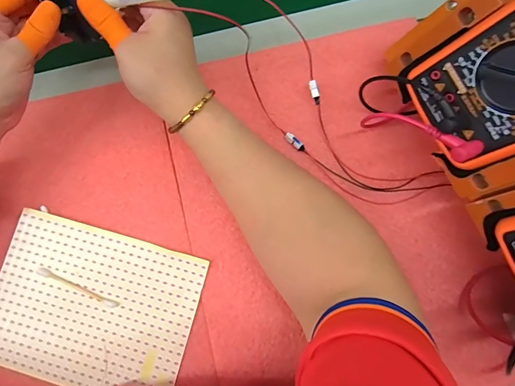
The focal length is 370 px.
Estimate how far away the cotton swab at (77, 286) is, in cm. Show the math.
Edge pixels: (38, 269), (118, 306)
True size ≈ 7.5 cm
Size in the image = √((118 - 38)² + (306 - 269)²) = 88 px
Distance = focal length × true size / size in the image = 370 × 7.5 / 88 = 31.5 cm
